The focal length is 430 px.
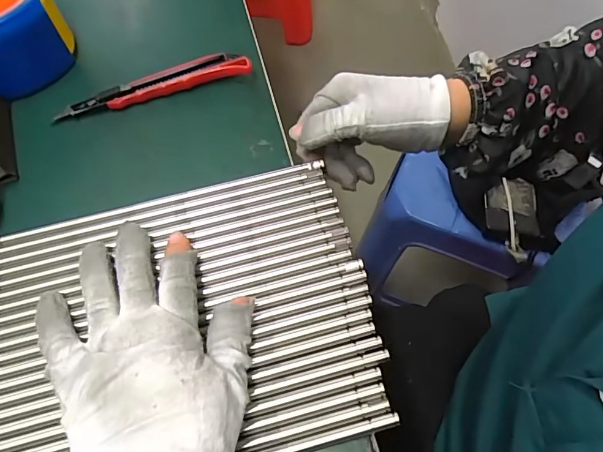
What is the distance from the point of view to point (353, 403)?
237 mm

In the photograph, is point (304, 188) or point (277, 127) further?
point (277, 127)

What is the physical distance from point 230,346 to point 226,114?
18.9cm

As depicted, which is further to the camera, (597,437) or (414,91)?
(414,91)

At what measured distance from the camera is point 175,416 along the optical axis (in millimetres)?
196

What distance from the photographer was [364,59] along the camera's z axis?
1.562 metres

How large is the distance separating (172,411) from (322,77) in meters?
1.400

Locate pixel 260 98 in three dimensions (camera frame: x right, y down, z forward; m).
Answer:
(-0.033, -0.101, 0.346)

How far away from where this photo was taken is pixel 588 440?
0.174 meters

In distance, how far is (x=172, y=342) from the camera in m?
0.223

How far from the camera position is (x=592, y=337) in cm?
18.7

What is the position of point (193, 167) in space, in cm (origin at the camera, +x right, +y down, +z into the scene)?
(-8.0, -4.4, 32.4)

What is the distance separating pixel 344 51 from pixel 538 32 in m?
0.829

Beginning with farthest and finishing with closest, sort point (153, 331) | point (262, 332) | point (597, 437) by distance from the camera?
point (262, 332)
point (153, 331)
point (597, 437)

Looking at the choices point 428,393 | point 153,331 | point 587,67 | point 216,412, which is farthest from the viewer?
point 428,393

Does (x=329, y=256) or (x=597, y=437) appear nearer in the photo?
(x=597, y=437)

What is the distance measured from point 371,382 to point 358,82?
0.194 m

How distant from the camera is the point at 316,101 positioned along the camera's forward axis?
1.037ft

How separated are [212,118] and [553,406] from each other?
0.933 feet

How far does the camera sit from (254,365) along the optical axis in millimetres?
246

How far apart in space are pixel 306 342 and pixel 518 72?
0.224 m

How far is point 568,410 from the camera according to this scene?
0.188 meters

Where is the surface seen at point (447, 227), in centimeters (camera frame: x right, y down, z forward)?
(21.3, 0.2, 63.6)
